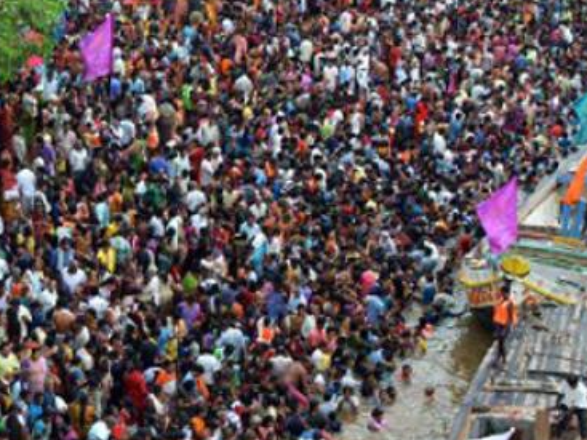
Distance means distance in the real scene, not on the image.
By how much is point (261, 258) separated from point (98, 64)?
4556mm

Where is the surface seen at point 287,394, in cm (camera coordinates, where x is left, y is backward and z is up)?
(9, -2395, -247)

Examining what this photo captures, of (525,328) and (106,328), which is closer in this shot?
(106,328)

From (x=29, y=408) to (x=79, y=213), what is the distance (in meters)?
5.13

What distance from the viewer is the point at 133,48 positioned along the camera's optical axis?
107 ft

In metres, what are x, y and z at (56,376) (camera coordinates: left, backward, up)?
(3.09, -21.97, -2.05)

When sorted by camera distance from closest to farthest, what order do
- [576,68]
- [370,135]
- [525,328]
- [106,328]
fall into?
[106,328]
[525,328]
[370,135]
[576,68]

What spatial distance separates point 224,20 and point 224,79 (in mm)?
2951

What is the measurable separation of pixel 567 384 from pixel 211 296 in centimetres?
533

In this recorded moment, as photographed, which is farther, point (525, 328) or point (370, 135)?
point (370, 135)

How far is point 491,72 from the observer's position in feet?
127

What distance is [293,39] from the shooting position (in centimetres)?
3656

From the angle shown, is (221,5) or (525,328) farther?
(221,5)

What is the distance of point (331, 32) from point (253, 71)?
16.9 ft

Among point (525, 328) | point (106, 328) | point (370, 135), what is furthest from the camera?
point (370, 135)

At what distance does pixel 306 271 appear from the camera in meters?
27.1

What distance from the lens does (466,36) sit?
4144 cm

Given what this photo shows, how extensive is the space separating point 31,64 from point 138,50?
3941 millimetres

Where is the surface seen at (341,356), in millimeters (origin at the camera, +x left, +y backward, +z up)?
(-723, -25538, -2052)

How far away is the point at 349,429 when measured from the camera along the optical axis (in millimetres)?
25186

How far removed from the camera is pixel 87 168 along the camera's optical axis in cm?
2726

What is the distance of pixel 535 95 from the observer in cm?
3804

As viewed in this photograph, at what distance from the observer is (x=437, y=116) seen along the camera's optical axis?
35031 mm
